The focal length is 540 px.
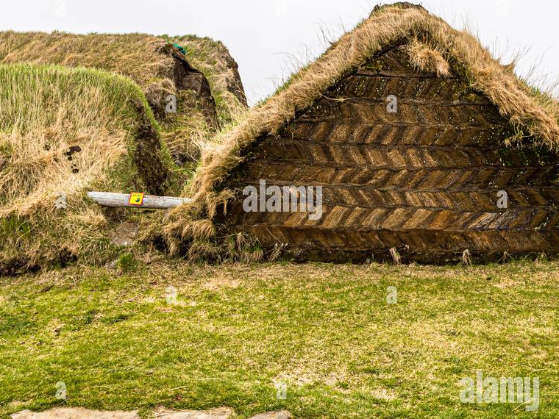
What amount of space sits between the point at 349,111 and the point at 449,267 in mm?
2191

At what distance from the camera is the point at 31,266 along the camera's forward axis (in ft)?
22.6

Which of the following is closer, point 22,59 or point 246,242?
point 246,242

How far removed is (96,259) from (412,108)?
4.32m

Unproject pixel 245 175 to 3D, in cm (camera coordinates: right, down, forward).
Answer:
(-42, -41, 669)

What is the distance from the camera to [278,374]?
12.6ft

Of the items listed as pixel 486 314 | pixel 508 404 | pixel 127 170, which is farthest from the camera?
pixel 127 170

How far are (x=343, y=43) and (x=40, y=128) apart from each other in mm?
4569

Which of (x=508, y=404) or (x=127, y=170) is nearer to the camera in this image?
(x=508, y=404)

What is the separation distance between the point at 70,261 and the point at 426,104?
15.8ft

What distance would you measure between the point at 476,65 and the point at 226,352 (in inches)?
181

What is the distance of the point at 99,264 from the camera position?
22.5 feet

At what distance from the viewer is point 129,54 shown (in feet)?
65.7

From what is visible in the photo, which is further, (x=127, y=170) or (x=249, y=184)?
(x=127, y=170)

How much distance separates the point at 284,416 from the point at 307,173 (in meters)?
3.76

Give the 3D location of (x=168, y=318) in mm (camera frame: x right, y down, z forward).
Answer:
(-1047, 1029, 5081)

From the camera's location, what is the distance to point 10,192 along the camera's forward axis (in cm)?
741

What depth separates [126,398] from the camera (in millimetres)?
3501

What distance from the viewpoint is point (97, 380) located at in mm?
3807

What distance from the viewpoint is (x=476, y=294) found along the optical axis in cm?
532

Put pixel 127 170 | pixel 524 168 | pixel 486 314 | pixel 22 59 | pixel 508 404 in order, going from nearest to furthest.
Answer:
pixel 508 404, pixel 486 314, pixel 524 168, pixel 127 170, pixel 22 59

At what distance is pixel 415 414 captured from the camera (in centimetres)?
317

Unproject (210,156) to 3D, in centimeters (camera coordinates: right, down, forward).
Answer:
(-87, -67, 692)
